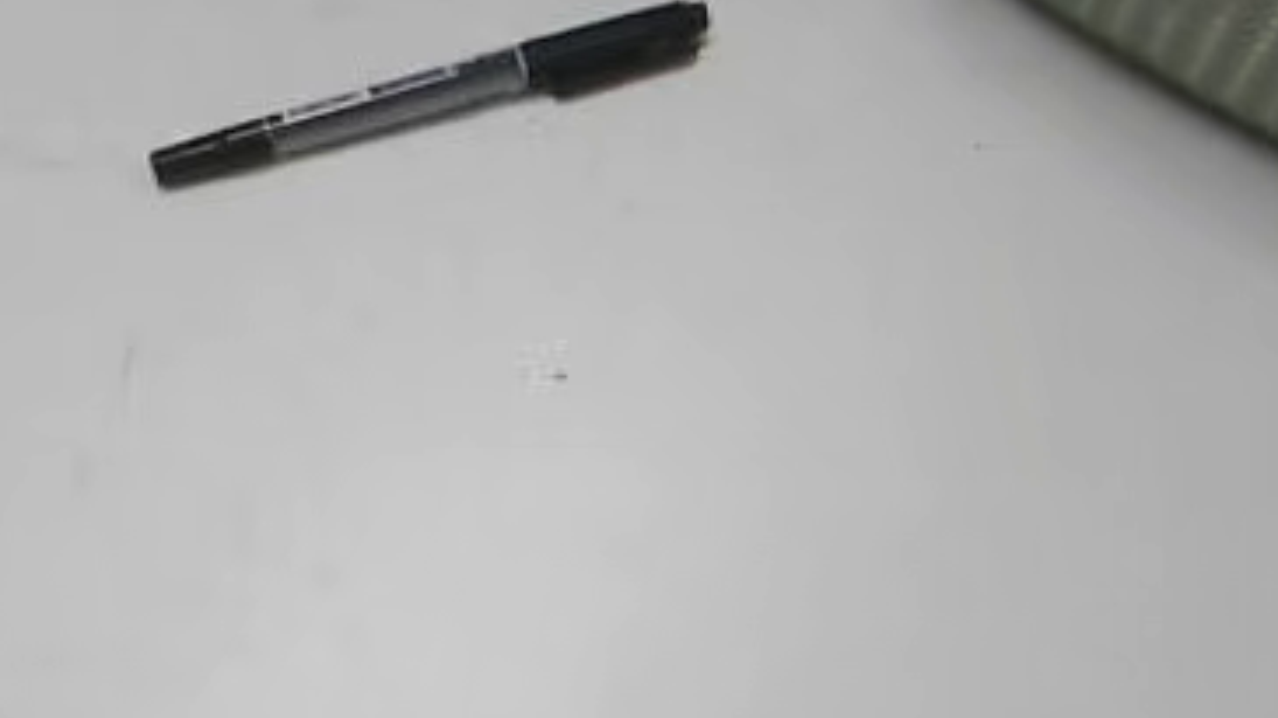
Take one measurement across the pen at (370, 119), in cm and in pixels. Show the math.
Actual size ≈ 13.5 cm
Opposite edges: (156, 178), (710, 26)
Apparent size = √((710 - 156)² + (178 - 26)²) = 574 px
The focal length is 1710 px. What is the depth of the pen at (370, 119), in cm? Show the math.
Distance from the camera = focal length × actual size / apparent size = 1710 × 13.5 / 574 = 40.2 cm
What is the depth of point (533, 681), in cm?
35.3
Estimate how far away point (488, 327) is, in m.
0.38
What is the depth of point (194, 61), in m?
0.41
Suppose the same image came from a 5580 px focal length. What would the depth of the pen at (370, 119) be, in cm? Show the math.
Distance from the camera = focal length × actual size / apparent size = 5580 × 13.5 / 574 = 131.2 cm
